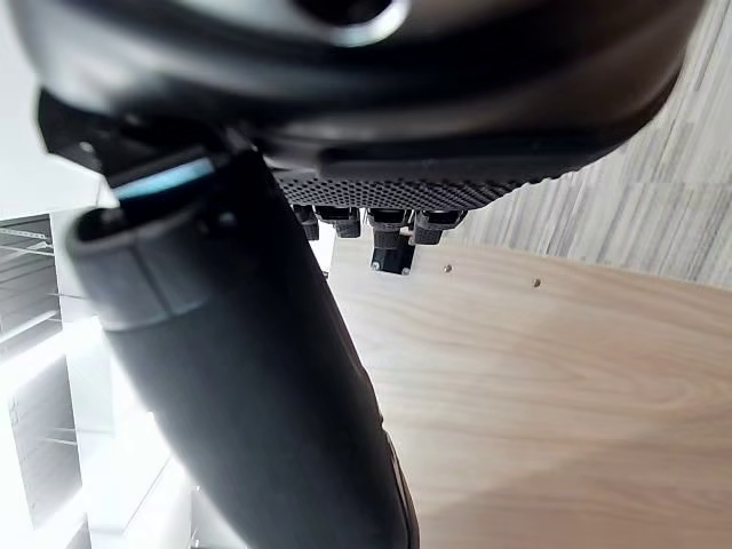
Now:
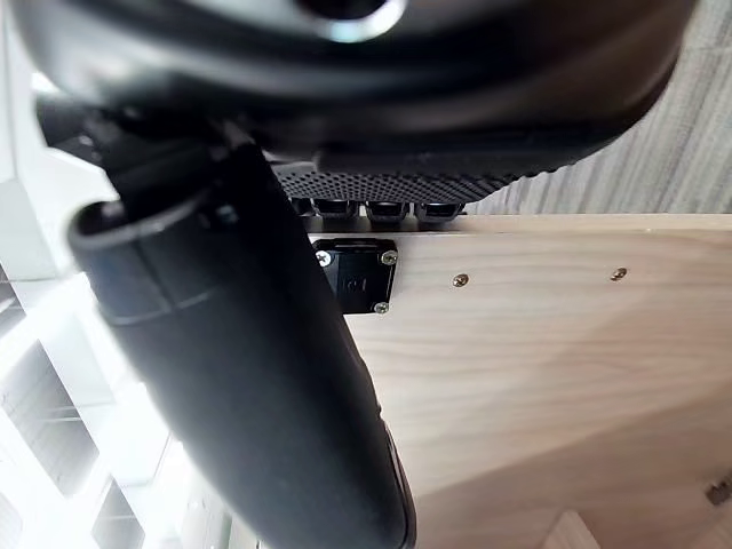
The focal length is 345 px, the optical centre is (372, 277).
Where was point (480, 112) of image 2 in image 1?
on the gripper
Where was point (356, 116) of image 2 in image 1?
on the gripper
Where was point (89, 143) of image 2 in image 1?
on the gripper
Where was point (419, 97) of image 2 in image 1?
on the gripper
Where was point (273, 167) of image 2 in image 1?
on the gripper
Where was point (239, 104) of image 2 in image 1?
on the gripper
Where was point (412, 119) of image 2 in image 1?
on the gripper
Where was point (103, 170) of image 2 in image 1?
on the gripper
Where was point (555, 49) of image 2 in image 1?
on the gripper
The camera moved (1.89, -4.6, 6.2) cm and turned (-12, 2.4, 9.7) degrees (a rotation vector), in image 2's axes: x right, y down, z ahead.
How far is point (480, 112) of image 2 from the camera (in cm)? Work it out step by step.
Same point in image 1: it moves with the camera, so can't triangulate
Depth by eye ≈ 5.6 cm
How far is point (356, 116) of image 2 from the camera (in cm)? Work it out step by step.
Same point in image 1: it moves with the camera, so can't triangulate
Depth by eye ≈ 5.2 cm
